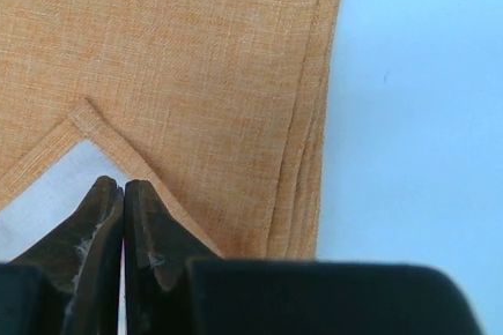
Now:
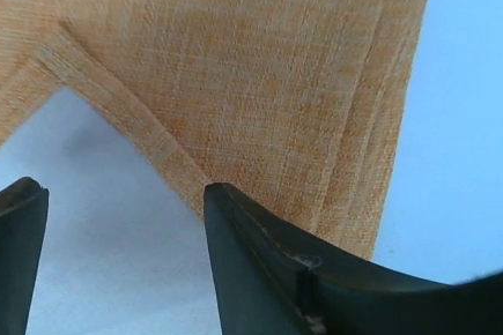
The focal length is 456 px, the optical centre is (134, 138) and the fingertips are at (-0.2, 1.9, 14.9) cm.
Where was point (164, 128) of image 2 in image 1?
[152, 170]
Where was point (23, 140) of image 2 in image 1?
[56, 173]
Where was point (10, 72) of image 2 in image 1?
[51, 128]
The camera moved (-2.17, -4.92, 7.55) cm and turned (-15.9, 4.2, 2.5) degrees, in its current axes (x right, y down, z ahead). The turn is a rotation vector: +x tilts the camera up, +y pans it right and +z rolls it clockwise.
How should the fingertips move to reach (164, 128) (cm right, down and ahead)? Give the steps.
Match in image 1: (152, 170)
Lens distortion: small
With the camera's turn undone = (152, 170) rotated by (15.9, -4.2, -2.5) degrees = (117, 42)
Shift in y = 42 - 128 = -86 px
Pixels from centre = 42 - 138 = -96 px
Depth = (focal length × move down - pixels from centre × move ahead) / shift = (456 × (-4.92) - (-96) × 7.55) / (-86) = (-2243.52 - (-724.8)) / (-86) = -1518.72 / (-86) = 17.7 cm
Right of the camera = (x - centre x) × depth / focal length = (164 - 134) × 17.7 / 456 = 1.2 cm
Down from the camera = (y - centre y) × depth / focal length = (128 - 138) × 17.7 / 456 = -0.4 cm
Offset = (right, down, depth) - fingertips = (1.2, -0.4, 17.7) - (-0.2, 1.9, 14.9) = (1.4, -2.3, 2.8) cm
If I closed now, would that point be between the fingertips? no
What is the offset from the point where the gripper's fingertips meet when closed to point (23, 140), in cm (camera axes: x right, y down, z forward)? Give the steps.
Match in image 1: (56, 173)
Lens distortion: small
With the camera's turn undone = (56, 173) rotated by (15.9, -4.2, -2.5) degrees = (18, 49)
Shift in y = 49 - 140 = -91 px
Pixels from centre = 49 - 138 = -89 px
Depth = (focal length × move down - pixels from centre × move ahead) / shift = (456 × (-4.92) - (-89) × 7.55) / (-91) = (-2243.52 - (-671.95)) / (-91) = -1571.57 / (-91) = 17.3 cm
Right of the camera = (x - centre x) × depth / focal length = (23 - 134) × 17.3 / 456 = -4.2 cm
Down from the camera = (y - centre y) × depth / focal length = (140 - 138) × 17.3 / 456 = 0.1 cm
Offset = (right, down, depth) - fingertips = (-4.2, 0.1, 17.3) - (-0.2, 1.9, 14.9) = (-4.0, -1.8, 2.4) cm
If I closed now, would that point be between the fingertips? no
